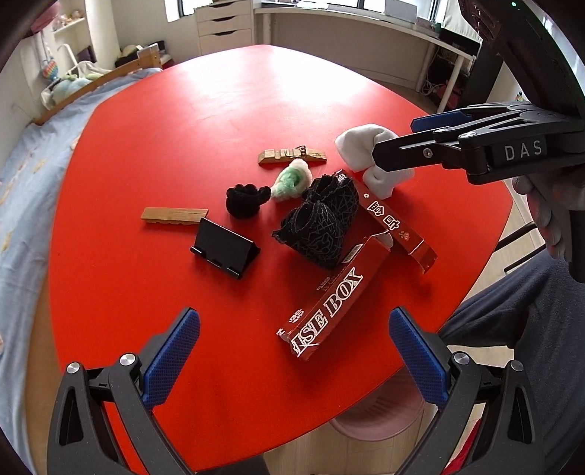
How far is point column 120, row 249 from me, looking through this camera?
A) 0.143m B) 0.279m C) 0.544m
A
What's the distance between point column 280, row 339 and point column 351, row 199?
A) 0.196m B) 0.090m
B
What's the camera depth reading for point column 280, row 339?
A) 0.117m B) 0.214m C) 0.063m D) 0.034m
A
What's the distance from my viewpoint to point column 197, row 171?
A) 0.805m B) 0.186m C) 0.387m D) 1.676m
B
